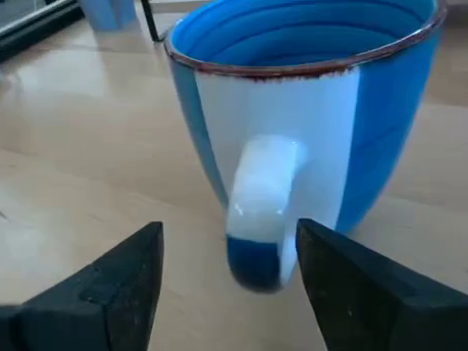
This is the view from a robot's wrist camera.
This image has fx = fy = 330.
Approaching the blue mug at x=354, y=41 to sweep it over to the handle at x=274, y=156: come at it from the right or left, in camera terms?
right

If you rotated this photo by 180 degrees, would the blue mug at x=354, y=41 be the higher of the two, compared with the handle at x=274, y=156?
no

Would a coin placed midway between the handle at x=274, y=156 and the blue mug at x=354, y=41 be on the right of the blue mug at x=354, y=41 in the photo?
no

